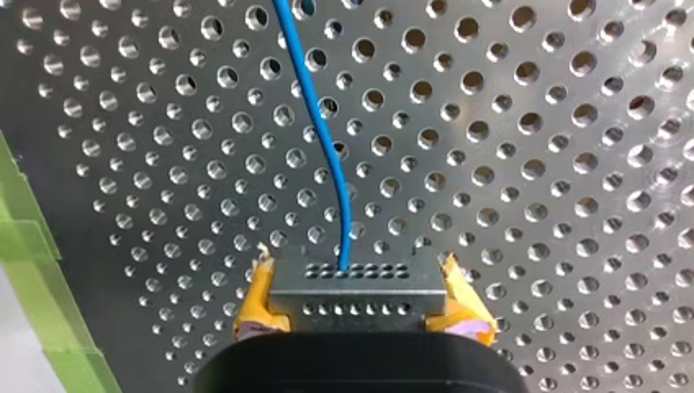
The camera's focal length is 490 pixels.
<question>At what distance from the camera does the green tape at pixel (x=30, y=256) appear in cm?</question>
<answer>~27.9 cm</answer>
